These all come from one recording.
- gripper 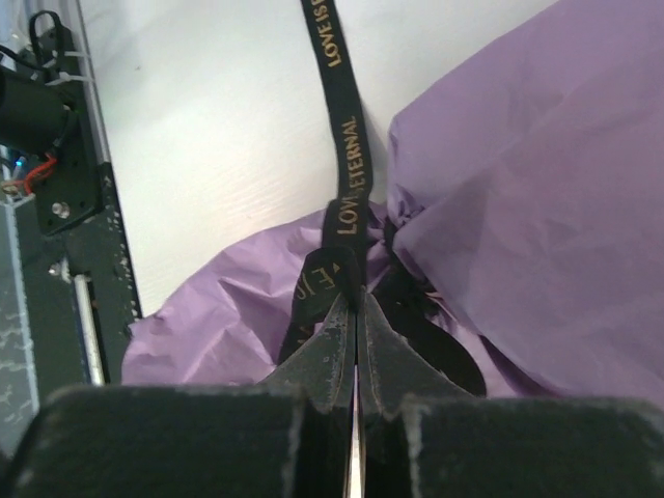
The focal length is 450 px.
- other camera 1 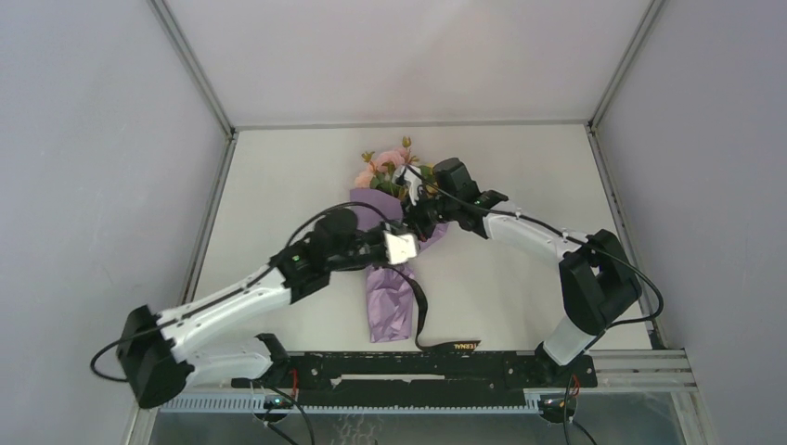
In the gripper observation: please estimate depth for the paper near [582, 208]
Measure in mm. 151 mm
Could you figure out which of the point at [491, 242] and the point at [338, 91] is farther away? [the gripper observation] the point at [338, 91]
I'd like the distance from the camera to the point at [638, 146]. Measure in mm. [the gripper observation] 147 mm
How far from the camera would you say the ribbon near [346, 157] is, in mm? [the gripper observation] 308 mm
